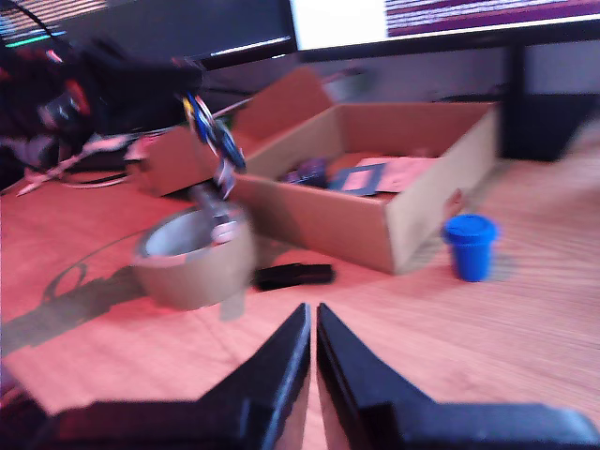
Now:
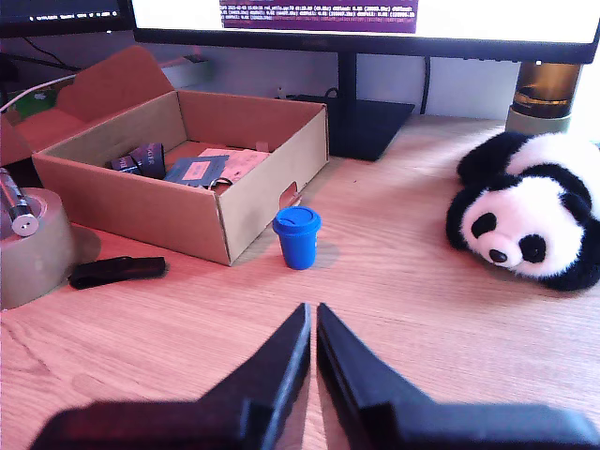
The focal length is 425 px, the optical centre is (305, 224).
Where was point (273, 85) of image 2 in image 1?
[430, 89]
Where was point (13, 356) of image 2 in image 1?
[211, 348]
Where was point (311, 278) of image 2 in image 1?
[486, 292]
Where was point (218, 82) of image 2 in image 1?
[373, 91]
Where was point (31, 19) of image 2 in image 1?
[211, 54]
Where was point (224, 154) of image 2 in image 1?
[380, 162]
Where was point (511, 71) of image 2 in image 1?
out of view
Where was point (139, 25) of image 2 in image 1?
[301, 48]
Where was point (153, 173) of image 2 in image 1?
[317, 185]
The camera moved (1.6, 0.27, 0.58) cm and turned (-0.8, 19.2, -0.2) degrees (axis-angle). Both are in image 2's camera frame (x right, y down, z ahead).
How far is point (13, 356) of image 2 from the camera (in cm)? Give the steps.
Same point in image 1: (211, 348)
Lens distortion: small
Without the rotation = (211, 348) rotated by (0.8, -19.2, 0.2) degrees = (43, 359)
Disparity in x = 43 - 13 = 30 px
Pixels from centre = 43 - 305 = -262 px
Depth = (focal length * move right - pixels from centre * move ahead) / disparity = (425 * 1.6 - (-262) * 0.58) / 30 = (680 - (-151.96)) / 30 = 831.96 / 30 = 27.7 cm
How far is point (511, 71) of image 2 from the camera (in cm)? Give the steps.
Same point in image 1: out of view, so can't triangulate
Estimated depth ~ 53.8 cm
